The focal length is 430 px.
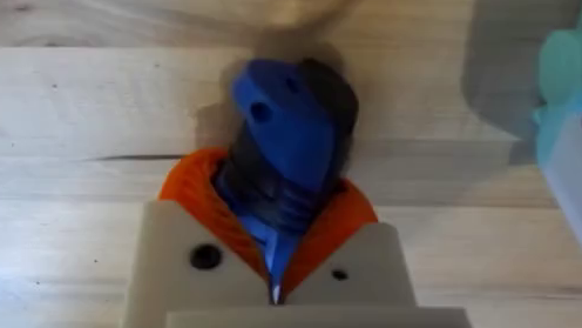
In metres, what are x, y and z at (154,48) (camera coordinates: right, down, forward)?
(-0.051, -0.043, 0.156)

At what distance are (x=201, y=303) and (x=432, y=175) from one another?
0.127 meters

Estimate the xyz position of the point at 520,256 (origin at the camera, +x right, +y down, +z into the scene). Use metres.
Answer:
(0.129, 0.052, 0.251)

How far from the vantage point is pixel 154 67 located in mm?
162

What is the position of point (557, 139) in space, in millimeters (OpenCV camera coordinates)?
(90, -8, 149)

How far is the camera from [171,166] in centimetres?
20.1

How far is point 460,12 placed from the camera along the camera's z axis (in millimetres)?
146

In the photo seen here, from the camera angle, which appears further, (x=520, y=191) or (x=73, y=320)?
(x=73, y=320)

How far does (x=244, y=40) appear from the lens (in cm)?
15.4

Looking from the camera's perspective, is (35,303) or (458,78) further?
(35,303)

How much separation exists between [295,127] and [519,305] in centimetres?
22.3

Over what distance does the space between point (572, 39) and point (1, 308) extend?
380mm

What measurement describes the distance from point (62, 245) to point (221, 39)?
0.175 m

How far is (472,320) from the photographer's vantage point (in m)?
0.308

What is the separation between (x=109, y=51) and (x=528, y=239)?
22.7 cm

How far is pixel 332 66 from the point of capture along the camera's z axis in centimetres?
16.1

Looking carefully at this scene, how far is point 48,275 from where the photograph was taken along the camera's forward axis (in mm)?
278

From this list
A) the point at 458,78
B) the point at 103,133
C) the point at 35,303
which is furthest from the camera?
the point at 35,303

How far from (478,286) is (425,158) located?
124 mm

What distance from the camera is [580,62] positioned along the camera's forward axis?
0.118 meters

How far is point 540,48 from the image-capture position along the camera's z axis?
15.6 cm

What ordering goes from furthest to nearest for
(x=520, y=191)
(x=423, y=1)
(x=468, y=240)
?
(x=468, y=240), (x=520, y=191), (x=423, y=1)

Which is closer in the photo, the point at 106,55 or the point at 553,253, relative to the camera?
the point at 106,55
